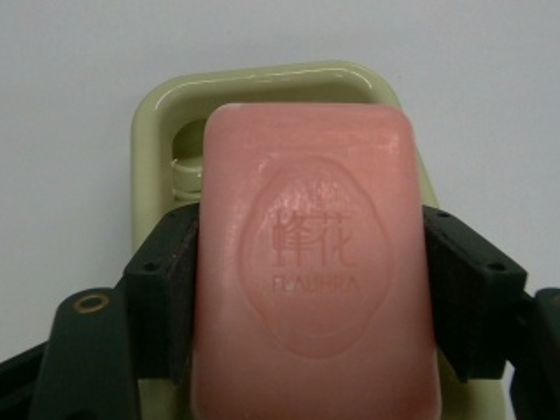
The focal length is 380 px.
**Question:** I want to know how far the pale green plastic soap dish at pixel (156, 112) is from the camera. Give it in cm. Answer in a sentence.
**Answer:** The depth of the pale green plastic soap dish at pixel (156, 112) is 11.6 cm.

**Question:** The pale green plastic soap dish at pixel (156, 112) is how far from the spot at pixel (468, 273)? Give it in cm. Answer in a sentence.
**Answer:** The straight-line distance between the spot at pixel (468, 273) and the pale green plastic soap dish at pixel (156, 112) is 9.6 cm.

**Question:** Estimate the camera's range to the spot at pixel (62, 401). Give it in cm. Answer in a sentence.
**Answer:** From the viewpoint of this photo, the spot at pixel (62, 401) is 4.6 cm away.

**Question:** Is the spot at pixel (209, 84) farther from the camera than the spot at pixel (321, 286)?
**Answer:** yes

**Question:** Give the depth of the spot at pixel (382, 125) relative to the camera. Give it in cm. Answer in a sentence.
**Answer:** The spot at pixel (382, 125) lies at roughly 8.6 cm from the camera.

